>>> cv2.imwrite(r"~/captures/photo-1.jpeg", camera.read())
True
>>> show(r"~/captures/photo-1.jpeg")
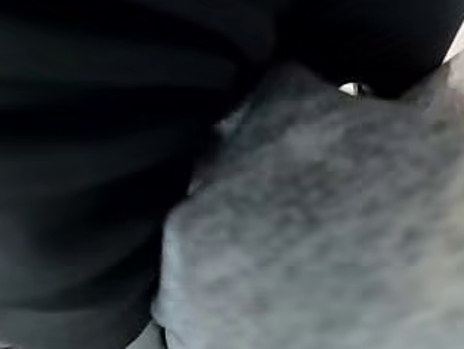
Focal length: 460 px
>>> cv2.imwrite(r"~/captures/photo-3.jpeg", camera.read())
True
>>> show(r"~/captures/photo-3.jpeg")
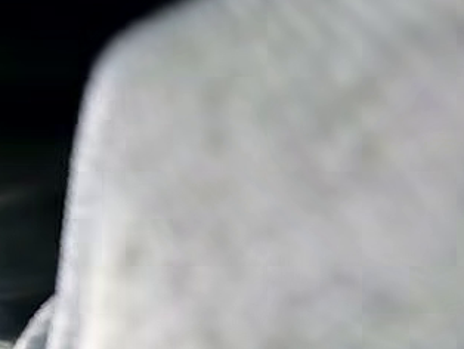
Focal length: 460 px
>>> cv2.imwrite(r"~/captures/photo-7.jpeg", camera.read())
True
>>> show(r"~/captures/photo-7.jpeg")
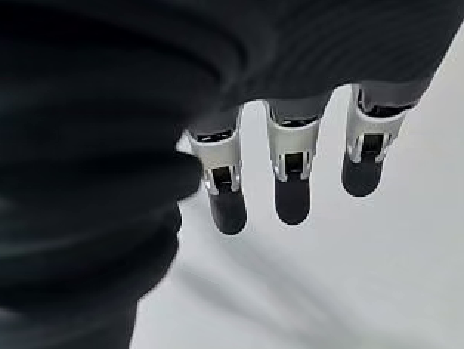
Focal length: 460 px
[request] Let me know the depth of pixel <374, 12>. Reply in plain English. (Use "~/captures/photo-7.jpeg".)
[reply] Its depth is about 8.2 centimetres.
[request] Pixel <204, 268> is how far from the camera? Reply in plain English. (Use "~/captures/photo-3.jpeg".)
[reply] It's roughly 5.5 centimetres from the lens.
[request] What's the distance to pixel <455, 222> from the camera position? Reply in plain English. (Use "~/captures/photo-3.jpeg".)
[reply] About 4.4 centimetres from the camera.
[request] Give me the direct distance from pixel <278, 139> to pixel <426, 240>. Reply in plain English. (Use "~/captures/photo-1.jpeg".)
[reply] 2.8 centimetres or so.
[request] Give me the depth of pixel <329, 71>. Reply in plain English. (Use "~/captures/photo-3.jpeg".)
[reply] I'd estimate 5.8 centimetres.
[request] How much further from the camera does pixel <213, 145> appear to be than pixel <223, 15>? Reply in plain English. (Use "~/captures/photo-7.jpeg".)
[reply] Roughly 11.3 centimetres farther from the camera.
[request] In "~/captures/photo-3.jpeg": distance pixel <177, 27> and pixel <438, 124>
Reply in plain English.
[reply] roughly 3.4 centimetres
